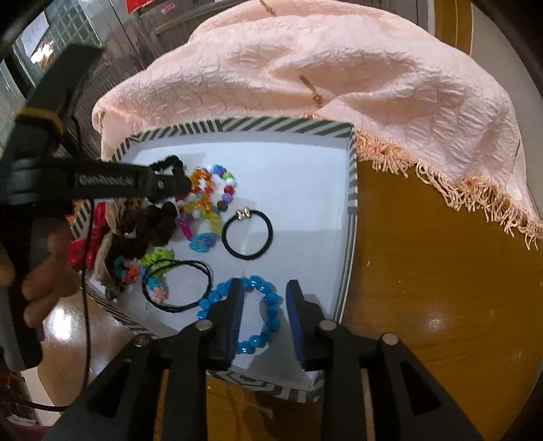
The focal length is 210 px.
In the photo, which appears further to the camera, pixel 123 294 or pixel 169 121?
pixel 169 121

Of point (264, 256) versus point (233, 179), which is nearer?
point (264, 256)

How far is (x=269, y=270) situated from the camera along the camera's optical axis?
16.1cm

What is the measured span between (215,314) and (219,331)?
0.011 meters

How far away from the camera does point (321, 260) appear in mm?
155

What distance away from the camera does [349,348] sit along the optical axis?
62 millimetres

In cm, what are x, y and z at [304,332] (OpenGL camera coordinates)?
(1.7, -4.1, -7.7)

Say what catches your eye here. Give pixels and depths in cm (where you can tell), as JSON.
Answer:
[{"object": "blue bracelet", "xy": [268, 305]}, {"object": "striped tray", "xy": [351, 190], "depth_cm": 14.5}]

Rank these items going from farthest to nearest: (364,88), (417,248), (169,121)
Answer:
(169,121)
(364,88)
(417,248)

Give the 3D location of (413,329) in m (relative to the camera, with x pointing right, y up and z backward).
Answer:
(0.116, -0.075, -0.115)

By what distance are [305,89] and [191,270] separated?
0.819ft

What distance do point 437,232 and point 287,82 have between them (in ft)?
0.798

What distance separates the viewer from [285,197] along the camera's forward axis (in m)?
0.186

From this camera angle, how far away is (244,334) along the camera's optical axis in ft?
0.466

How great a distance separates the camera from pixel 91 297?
0.145 m

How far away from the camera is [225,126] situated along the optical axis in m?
0.216

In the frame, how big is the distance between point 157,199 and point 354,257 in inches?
8.34

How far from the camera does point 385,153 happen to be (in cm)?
19.0
